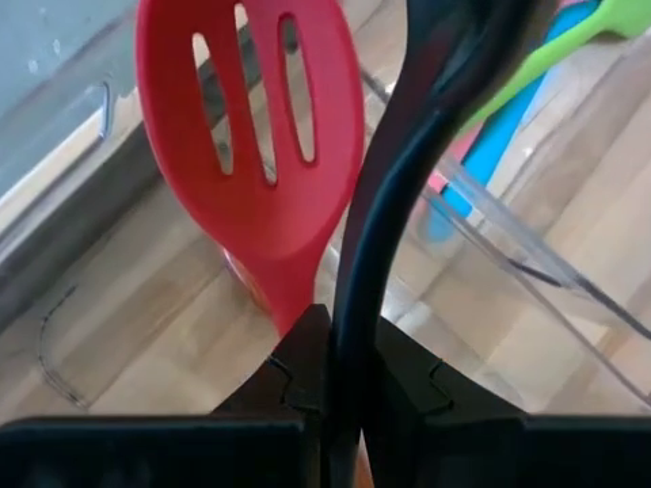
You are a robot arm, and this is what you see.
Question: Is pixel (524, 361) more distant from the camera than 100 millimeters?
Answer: yes

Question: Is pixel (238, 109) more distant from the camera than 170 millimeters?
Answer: no

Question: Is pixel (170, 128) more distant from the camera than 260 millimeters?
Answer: no

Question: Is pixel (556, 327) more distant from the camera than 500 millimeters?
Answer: no

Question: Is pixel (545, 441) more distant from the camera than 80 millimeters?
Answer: no

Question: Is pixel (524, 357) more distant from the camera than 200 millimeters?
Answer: yes

